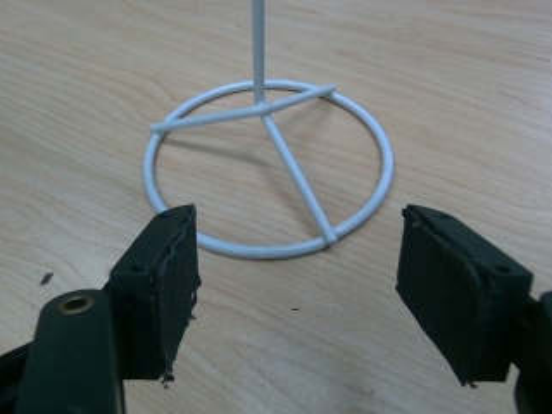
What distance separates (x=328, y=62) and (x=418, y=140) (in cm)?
9.5

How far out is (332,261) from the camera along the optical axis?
16.8 cm

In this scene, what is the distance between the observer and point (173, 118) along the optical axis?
228 mm

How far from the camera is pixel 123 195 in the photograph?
0.193 metres

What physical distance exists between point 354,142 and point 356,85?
58mm

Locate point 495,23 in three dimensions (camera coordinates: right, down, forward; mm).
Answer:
(178, -149, 305)

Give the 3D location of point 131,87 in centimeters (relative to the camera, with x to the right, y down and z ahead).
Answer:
(-9.9, -8.3, 25.5)

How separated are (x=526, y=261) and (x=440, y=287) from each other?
0.367ft

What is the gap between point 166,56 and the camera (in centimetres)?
28.0

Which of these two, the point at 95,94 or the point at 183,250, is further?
the point at 95,94

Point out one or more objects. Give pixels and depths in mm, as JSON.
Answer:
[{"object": "tabletop", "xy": [31, 111], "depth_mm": 240}]

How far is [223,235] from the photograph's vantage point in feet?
0.581

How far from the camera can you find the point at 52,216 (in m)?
0.185

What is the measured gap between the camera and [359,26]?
0.304 m

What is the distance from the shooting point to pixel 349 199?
0.623 feet

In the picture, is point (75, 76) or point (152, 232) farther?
point (75, 76)

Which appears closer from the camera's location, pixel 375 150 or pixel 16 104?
pixel 375 150

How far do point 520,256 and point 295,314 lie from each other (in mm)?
104
